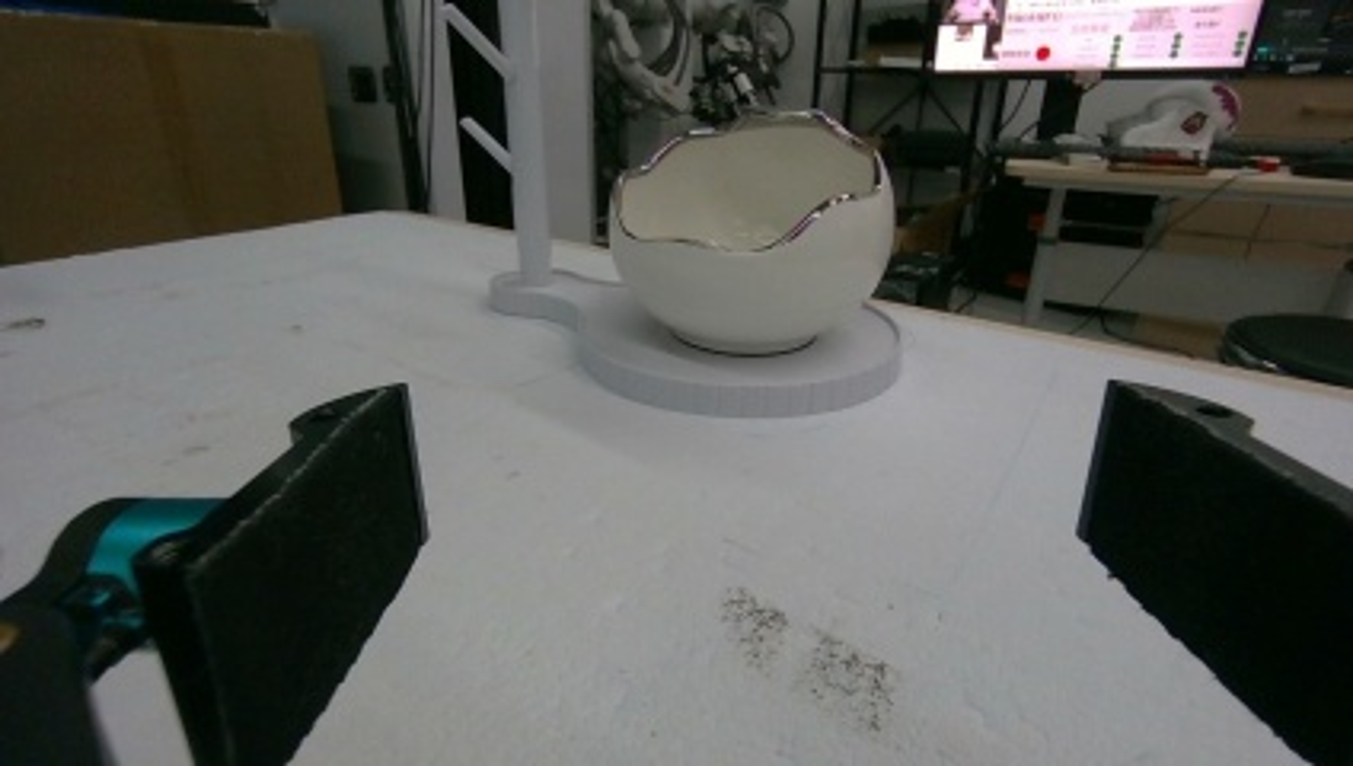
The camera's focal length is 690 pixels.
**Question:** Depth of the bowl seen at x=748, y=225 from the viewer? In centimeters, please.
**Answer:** Roughly 38 centimeters from the viewpoint.

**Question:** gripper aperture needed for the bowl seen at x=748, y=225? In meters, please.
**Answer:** Around 0.12 meters across.

